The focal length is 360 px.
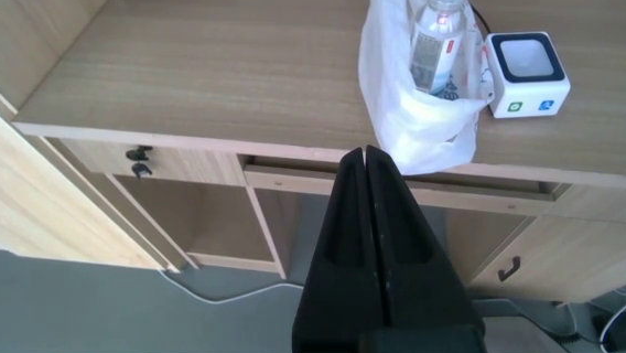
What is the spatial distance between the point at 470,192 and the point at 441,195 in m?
0.043

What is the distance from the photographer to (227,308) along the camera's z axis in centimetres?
104.6

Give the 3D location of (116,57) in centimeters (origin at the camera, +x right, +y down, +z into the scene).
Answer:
(-31.1, -18.8, 58.3)

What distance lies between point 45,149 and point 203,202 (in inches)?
20.42

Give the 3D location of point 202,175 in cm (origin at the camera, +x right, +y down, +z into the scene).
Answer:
(-18.4, 0.0, 61.3)

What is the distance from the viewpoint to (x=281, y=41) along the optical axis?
59.5cm

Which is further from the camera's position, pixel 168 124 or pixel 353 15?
pixel 353 15

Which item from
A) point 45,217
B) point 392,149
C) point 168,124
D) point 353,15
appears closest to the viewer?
point 392,149

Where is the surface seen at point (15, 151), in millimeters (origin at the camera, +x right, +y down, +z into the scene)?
(-460, -39, 578)

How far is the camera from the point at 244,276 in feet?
3.602

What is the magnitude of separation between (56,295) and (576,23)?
1.430m

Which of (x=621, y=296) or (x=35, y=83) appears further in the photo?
(x=621, y=296)

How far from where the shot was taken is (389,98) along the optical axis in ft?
1.299

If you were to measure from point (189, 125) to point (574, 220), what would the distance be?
593 millimetres

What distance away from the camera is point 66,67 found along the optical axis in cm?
57.7

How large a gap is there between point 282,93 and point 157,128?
178 mm

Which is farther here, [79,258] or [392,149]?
[79,258]

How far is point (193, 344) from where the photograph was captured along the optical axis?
3.259 ft

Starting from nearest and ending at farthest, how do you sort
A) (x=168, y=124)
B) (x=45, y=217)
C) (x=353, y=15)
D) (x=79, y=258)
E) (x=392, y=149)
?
(x=392, y=149)
(x=168, y=124)
(x=353, y=15)
(x=45, y=217)
(x=79, y=258)

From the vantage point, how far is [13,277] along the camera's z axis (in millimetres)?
1134

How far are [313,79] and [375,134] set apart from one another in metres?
0.144

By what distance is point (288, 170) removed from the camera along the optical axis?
1.880 feet

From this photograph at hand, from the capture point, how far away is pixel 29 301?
42.72 inches
